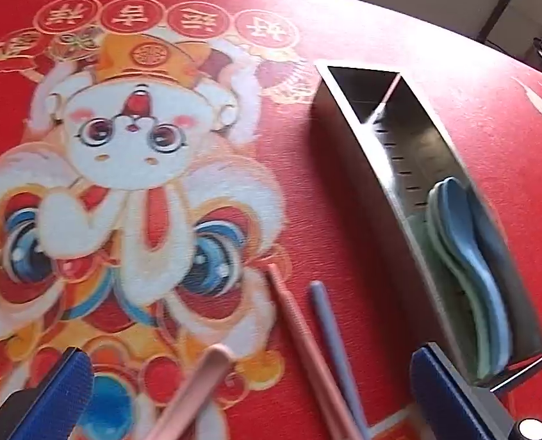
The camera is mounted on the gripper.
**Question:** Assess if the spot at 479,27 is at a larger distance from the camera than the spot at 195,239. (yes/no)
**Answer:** yes

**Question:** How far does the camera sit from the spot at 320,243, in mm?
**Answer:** 264

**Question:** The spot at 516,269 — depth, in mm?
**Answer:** 247

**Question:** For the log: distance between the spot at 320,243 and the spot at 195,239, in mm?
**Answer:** 83

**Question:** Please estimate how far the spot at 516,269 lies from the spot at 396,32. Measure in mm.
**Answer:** 364

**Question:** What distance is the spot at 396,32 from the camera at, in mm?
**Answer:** 471

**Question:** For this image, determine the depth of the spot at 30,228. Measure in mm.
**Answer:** 216

